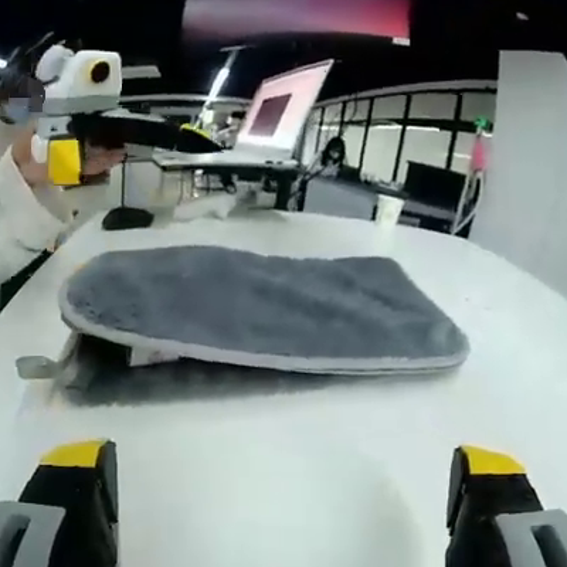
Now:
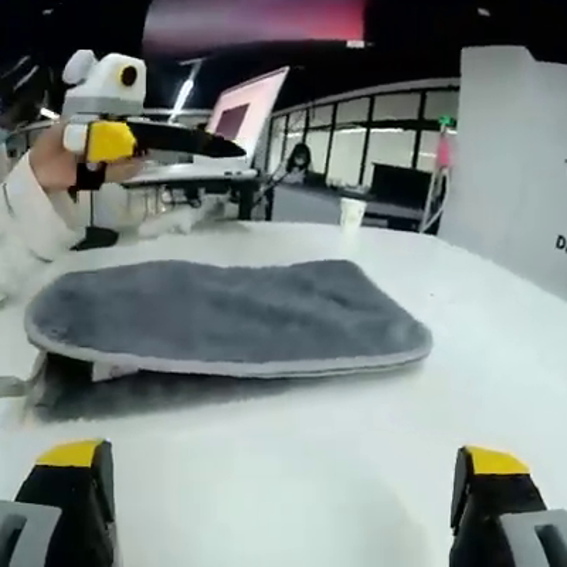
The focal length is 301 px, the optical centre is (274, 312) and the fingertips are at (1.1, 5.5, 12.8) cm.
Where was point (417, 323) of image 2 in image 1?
[455, 328]
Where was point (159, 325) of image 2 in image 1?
[201, 311]
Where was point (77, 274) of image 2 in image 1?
[114, 254]
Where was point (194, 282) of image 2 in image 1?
[238, 270]
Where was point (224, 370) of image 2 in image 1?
[271, 363]
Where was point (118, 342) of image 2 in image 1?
[158, 327]
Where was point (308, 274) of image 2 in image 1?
[350, 269]
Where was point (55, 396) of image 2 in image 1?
[89, 378]
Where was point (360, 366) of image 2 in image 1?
[403, 367]
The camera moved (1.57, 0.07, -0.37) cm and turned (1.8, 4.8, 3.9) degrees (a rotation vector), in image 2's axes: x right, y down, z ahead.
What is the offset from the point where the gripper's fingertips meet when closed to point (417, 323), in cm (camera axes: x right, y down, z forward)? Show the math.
In image 1: (455, 328)
Lens distortion: too large to triangulate
Depth ≈ 26.3 cm
Right of the camera ≈ 13.5 cm
Down from the camera ≈ 1.0 cm
Offset = (right, down, depth) - fingertips = (13.5, 1.0, 26.3) - (1.1, 5.5, 12.8) = (12.4, -4.5, 13.5) cm
If I closed now, would that point be between the fingertips? no
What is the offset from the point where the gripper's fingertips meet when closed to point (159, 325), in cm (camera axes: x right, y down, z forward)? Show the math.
In image 1: (201, 311)
Lens distortion: too large to triangulate
Depth ≈ 19.6 cm
Right of the camera ≈ -7.9 cm
Down from the camera ≈ 0.9 cm
Offset = (right, down, depth) - fingertips = (-7.9, 0.9, 19.6) - (1.1, 5.5, 12.8) = (-9.0, -4.6, 6.8) cm
If I closed now, would that point be between the fingertips? no
